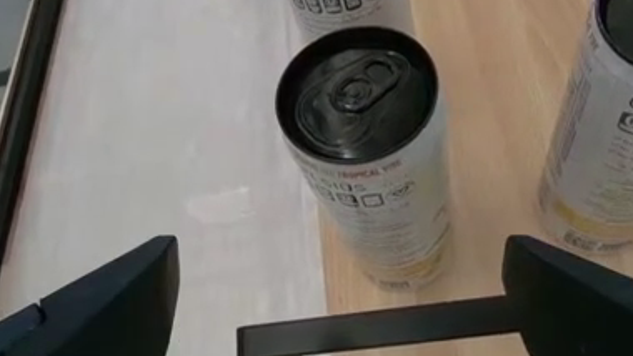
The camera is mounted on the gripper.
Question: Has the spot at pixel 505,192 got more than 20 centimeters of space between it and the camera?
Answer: yes

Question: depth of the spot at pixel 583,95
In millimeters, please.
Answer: Somewhere near 197 millimeters.

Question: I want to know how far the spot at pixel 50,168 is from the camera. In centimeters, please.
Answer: The spot at pixel 50,168 sits about 45 centimeters away.

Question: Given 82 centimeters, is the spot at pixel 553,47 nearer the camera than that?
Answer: yes

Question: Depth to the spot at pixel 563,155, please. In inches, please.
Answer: Roughly 9 inches.

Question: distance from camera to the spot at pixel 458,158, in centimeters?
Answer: Roughly 31 centimeters from the viewpoint.

